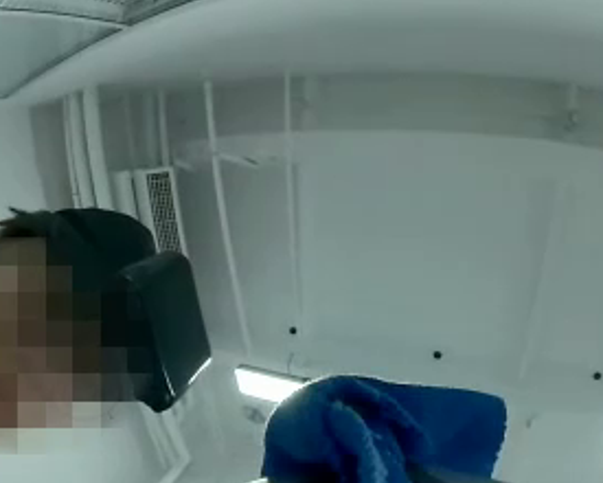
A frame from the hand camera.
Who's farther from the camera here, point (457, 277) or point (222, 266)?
point (222, 266)

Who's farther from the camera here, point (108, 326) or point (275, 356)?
point (275, 356)

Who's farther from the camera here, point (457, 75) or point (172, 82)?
point (172, 82)

